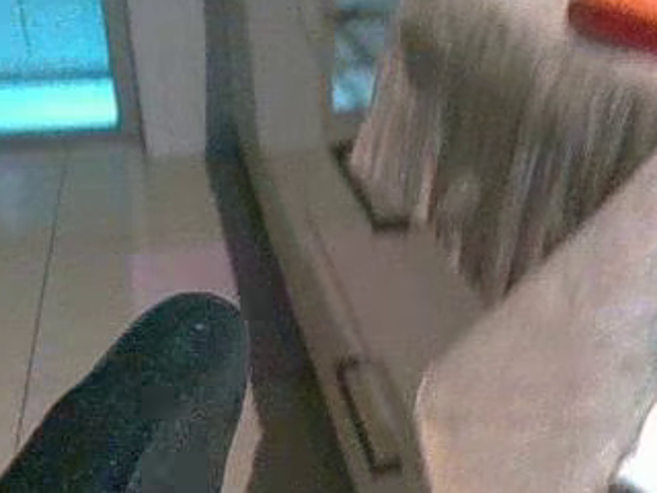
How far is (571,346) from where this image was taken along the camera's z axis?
247 millimetres

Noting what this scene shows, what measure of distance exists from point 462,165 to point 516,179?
0.07 metres

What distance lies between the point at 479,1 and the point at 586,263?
21.2cm

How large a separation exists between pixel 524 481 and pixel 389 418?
0.54m

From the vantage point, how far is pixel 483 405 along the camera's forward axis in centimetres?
25.6

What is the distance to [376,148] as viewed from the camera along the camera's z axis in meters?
0.54

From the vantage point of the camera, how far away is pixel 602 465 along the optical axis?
242mm

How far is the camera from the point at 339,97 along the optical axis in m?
0.82

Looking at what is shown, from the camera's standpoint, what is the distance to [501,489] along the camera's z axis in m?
0.24

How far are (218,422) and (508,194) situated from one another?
11.53 inches

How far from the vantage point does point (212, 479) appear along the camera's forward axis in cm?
9.0

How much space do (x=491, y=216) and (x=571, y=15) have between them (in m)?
0.10

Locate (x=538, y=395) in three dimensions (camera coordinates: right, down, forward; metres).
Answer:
(0.064, 0.046, 0.248)

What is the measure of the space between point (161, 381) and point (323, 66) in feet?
2.68

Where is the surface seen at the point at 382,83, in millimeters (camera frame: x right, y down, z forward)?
(36, -103, 538)

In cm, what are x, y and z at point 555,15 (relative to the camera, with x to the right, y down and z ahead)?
(10.0, -10.1, 36.2)

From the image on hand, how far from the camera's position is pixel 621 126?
0.29 meters

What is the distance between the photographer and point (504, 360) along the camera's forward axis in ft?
0.84

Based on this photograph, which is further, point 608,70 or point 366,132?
point 366,132
